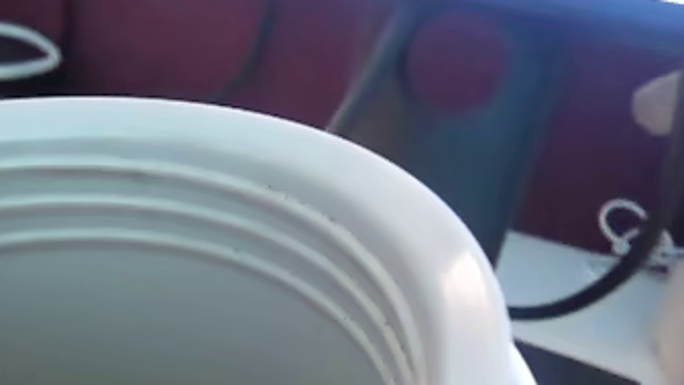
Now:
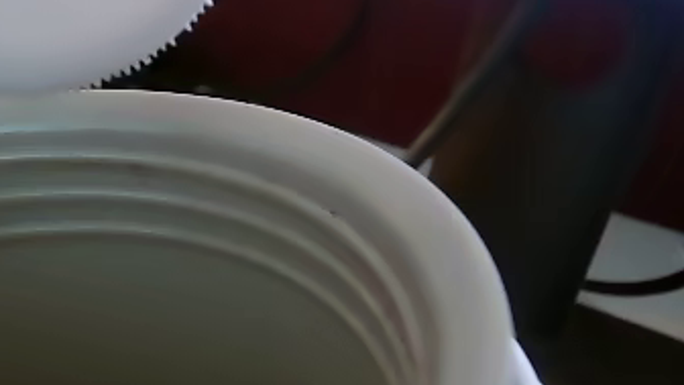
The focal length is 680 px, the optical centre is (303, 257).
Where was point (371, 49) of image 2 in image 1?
[273, 76]
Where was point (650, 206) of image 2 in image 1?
[555, 226]
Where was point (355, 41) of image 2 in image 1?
[256, 68]
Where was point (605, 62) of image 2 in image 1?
[487, 82]
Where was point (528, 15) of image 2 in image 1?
[399, 34]
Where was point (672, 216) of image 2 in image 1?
[575, 235]
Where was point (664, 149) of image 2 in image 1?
[565, 169]
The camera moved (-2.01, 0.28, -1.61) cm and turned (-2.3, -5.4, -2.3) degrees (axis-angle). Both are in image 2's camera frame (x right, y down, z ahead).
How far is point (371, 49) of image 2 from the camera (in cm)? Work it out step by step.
In image 1: (273, 76)
Lens distortion: small
With the camera's turn undone = (273, 76) rotated by (2.3, 5.4, 2.3) degrees = (345, 46)
Parallax in x = 345 − 371 = -26 px
Pixels from centre = 345 − 303 = 42 px
Depth = (focal length × move right − pixels from centre × move ahead) ÷ parallax = (680 × (-2.01) − 42 × (-1.61)) ÷ (-26) = (-1366.8 − (-67.62)) ÷ (-26) = -1299.18 ÷ (-26) = 50.0 cm
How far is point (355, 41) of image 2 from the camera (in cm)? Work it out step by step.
In image 1: (256, 68)
Lens distortion: small
With the camera's turn undone = (256, 68) rotated by (2.3, 5.4, 2.3) degrees = (328, 38)
Parallax in x = 328 − 355 = -27 px
Pixels from centre = 328 − 303 = 25 px
Depth = (focal length × move right − pixels from centre × move ahead) ÷ parallax = (680 × (-2.01) − 25 × (-1.61)) ÷ (-27) = (-1366.8 − (-40.25)) ÷ (-27) = -1326.55 ÷ (-27) = 49.1 cm
